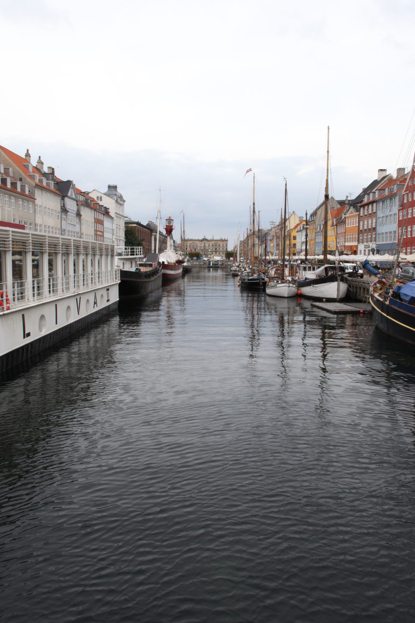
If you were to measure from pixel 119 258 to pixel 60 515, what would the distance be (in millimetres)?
62549

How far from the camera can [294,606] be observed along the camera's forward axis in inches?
294

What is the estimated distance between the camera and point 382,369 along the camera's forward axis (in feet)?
76.5

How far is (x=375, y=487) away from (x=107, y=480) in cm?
622

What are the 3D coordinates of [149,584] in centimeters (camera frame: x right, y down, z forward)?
(-93, 440, 791)

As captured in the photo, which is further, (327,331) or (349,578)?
(327,331)

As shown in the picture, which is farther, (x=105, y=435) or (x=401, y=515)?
(x=105, y=435)

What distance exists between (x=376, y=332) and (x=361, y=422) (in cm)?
2080

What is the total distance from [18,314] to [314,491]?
1670 centimetres

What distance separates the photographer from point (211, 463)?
1221 centimetres

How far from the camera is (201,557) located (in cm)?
854

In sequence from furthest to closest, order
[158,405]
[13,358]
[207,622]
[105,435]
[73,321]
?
[73,321]
[13,358]
[158,405]
[105,435]
[207,622]

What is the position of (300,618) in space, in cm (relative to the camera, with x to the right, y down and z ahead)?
(139, 455, 725)

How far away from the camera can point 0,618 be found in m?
7.32

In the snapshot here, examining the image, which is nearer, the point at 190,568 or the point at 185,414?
the point at 190,568

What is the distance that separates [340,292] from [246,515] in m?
48.4

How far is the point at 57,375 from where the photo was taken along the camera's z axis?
70.9 feet

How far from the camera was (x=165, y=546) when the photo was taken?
885 cm

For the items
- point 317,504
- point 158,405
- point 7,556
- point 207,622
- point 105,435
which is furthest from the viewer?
point 158,405

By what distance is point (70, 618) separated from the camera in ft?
23.8

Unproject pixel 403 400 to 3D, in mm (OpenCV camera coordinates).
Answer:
(7480, 3385, 18169)

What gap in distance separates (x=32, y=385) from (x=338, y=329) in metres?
24.4

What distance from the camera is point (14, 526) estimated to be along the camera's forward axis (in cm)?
960
